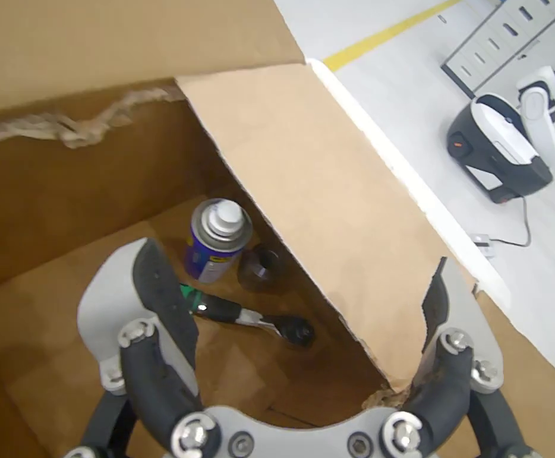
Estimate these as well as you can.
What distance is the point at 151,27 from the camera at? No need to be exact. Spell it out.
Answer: nineteen centimetres
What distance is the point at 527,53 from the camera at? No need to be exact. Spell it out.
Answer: one hundred ninety-three centimetres
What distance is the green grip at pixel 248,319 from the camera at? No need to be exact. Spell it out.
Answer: twenty-nine centimetres
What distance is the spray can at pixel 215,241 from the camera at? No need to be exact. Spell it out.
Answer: twenty-six centimetres
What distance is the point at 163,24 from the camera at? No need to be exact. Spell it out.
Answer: nineteen centimetres
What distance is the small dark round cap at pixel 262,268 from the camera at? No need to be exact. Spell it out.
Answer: thirty-two centimetres
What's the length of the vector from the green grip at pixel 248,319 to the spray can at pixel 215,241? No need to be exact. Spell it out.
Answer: nine centimetres
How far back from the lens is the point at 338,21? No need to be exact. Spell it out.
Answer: two hundred one centimetres
